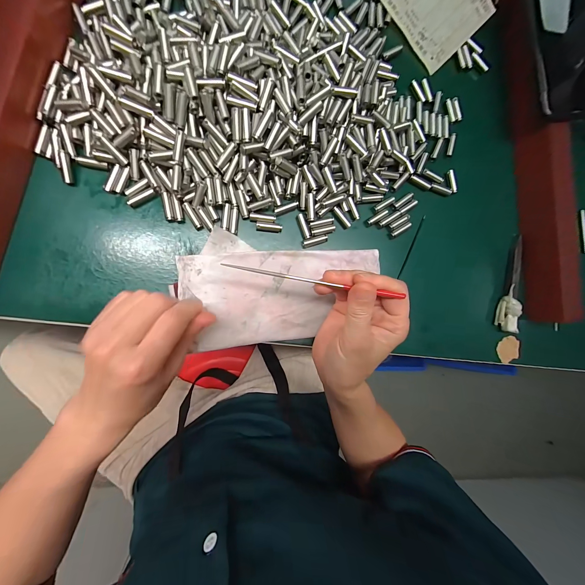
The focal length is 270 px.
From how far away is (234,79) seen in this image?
0.703 ft

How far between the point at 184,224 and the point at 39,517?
0.802 ft

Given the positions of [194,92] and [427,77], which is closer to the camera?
[194,92]

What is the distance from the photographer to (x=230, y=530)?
0.187m

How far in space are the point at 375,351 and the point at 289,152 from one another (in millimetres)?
187

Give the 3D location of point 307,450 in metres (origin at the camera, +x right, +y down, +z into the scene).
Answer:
(0.019, 0.199, 0.334)

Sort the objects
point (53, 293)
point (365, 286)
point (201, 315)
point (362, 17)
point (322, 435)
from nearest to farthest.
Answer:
1. point (365, 286)
2. point (201, 315)
3. point (53, 293)
4. point (362, 17)
5. point (322, 435)

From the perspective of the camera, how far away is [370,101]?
0.818ft

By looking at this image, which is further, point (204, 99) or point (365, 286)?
point (204, 99)

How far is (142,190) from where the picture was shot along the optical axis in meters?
0.235

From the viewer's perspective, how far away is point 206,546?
182 millimetres

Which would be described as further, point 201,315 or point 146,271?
point 146,271

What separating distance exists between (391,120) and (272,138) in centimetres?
13.0

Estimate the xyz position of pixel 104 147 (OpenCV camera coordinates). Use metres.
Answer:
(-0.156, -0.121, 0.221)

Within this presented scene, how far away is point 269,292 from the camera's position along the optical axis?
0.254 meters

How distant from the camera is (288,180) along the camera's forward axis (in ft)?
0.837

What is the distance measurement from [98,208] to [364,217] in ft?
0.817

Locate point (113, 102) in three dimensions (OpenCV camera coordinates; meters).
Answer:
(-0.146, -0.154, 0.215)

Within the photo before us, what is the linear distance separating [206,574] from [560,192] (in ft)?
1.426

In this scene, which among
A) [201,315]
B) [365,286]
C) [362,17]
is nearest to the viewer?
[365,286]

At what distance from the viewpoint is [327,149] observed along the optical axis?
0.245 m

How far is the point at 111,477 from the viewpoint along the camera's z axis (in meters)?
0.419

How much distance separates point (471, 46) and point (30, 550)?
1.994ft
